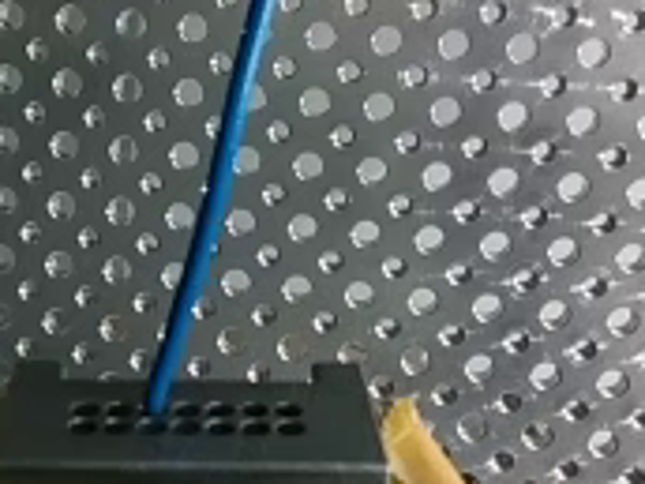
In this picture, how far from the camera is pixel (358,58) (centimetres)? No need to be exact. 35 cm
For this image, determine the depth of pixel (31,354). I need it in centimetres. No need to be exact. 38 cm
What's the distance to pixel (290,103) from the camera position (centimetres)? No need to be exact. 36 cm
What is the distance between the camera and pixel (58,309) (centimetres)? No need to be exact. 37 cm
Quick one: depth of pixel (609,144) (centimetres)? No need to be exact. 36 cm
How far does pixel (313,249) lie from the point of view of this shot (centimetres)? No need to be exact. 37 cm
